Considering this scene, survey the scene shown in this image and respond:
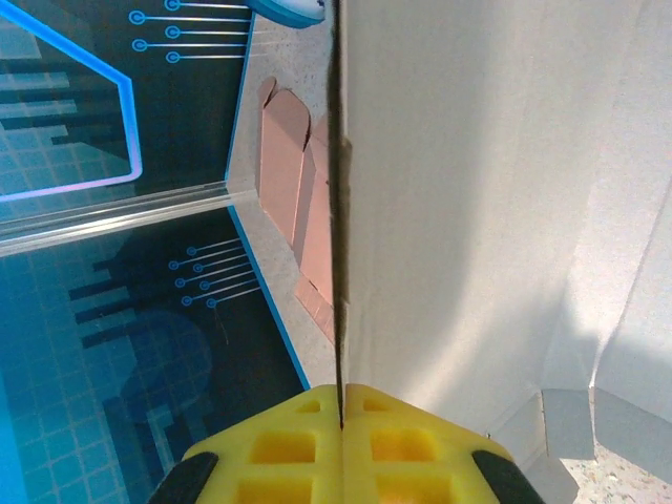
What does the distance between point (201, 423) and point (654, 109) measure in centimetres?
68.7

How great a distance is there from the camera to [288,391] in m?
0.727

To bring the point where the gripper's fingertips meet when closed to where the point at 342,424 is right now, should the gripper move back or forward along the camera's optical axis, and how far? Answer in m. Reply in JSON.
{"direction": "back", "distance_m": 0.021}

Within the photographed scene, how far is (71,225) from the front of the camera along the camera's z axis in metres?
0.699

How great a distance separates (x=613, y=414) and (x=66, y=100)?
643 millimetres

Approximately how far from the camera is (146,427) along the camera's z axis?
2.065 ft

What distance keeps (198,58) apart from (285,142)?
20.2 centimetres

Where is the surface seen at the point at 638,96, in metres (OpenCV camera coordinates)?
(0.119, -0.063, 0.161)

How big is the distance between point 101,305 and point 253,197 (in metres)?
0.316

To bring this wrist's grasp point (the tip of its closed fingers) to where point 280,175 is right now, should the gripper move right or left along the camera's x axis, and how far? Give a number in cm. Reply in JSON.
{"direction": "left", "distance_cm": 7.1}

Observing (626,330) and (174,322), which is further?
(174,322)

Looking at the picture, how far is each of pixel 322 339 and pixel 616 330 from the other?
0.413m

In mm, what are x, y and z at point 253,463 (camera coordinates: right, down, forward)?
(-13, 32, 62)

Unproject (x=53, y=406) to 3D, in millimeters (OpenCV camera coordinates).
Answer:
(-422, 223, 603)

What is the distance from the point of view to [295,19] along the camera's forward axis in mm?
329

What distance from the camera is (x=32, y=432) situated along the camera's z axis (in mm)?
583

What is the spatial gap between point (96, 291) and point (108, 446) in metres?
0.250

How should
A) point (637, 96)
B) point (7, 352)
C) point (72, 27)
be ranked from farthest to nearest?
point (7, 352), point (72, 27), point (637, 96)

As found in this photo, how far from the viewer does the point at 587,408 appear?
21.4cm

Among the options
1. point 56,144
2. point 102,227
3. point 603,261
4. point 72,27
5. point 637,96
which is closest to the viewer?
point 637,96

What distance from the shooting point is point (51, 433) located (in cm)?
59.0

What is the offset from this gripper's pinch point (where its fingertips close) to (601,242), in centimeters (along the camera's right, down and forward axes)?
(12.1, -4.1, 9.5)

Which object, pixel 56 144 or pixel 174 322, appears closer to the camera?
pixel 56 144

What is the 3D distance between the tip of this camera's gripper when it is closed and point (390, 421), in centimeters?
2.3

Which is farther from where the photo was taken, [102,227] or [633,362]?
[102,227]

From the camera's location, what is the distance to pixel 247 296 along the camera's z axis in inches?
30.49

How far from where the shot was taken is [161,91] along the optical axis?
22.35 inches
